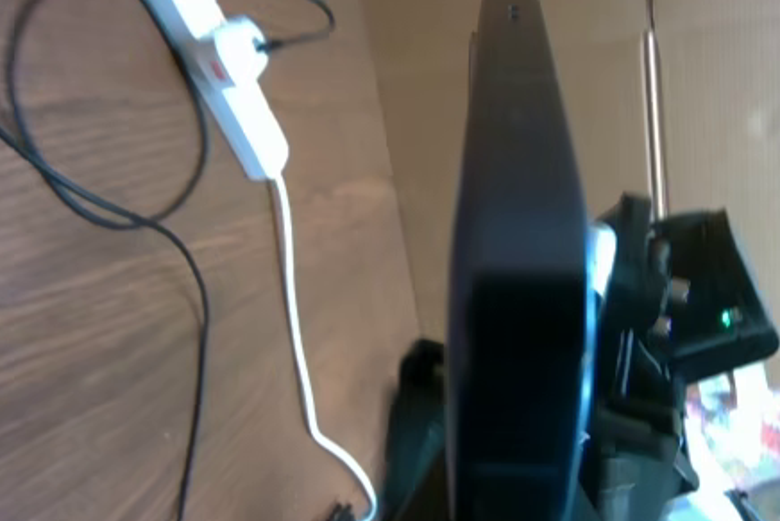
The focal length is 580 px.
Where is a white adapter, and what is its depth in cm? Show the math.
Position in the image: (215, 42)
Edges: (195, 83), (258, 47)
Span in the image = √((258 - 195)² + (83 - 47)²) = 73 px
Physical span ≈ 6.5 cm
Distance = focal length · physical span / span in the image = 580 · 6.5 / 73 = 51.6 cm
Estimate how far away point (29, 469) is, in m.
0.351
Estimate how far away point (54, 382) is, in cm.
37.1
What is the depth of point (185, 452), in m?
0.476
